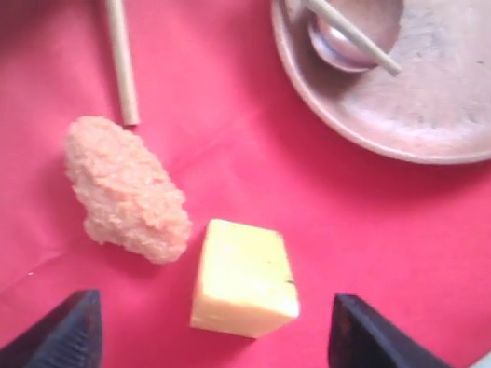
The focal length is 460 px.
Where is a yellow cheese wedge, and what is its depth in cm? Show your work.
Position in the image: (246, 297)
Endpoints: (198, 272), (296, 289)
Span in the image = sqrt((296 - 198)**2 + (289 - 272)**2) = 99 px
True span ~ 3.4 cm
Depth = focal length * true span / span in the image = 460 * 3.4 / 99 = 15.8 cm
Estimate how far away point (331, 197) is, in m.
0.207
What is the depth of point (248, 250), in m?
0.179
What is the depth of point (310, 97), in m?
0.196
